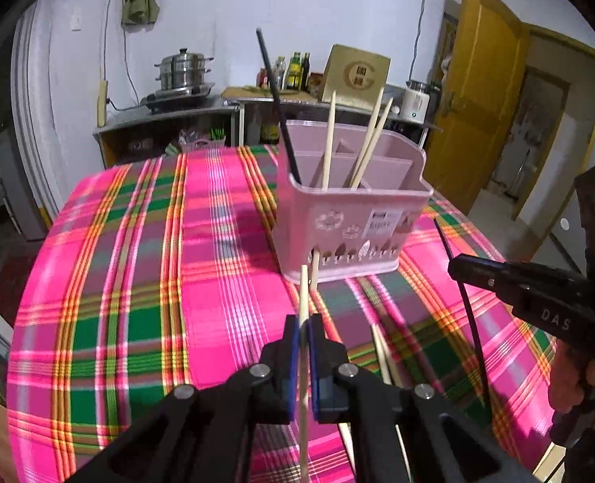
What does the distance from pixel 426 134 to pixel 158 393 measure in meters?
1.534

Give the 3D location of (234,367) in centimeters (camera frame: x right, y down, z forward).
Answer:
(-5.3, 10.2, 17.9)

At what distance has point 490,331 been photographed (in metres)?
0.222

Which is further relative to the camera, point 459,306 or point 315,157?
point 459,306

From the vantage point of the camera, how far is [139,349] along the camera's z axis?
172 millimetres

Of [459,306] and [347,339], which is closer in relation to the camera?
[347,339]

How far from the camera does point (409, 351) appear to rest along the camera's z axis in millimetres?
204

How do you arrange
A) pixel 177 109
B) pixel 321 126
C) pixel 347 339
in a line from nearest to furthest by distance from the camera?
pixel 347 339 < pixel 321 126 < pixel 177 109

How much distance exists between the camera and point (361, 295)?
0.821ft

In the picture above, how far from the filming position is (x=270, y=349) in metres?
0.091

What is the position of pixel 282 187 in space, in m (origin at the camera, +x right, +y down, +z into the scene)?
(-0.015, -0.053, 0.238)

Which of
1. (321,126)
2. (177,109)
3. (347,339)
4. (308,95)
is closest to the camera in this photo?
(347,339)

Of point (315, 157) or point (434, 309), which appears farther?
point (434, 309)

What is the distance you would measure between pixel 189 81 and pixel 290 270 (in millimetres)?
1186

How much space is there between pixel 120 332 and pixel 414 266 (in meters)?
0.344

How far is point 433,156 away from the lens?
4.436ft

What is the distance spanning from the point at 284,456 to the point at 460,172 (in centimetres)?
196.9

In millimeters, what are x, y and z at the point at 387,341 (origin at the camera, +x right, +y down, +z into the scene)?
(86, 95, 210)

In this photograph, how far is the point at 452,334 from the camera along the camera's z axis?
0.716 ft

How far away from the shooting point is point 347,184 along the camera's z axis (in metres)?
0.239

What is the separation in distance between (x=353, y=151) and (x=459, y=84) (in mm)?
1496

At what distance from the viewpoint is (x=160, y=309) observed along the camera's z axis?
0.678 feet

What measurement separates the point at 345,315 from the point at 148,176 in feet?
1.372
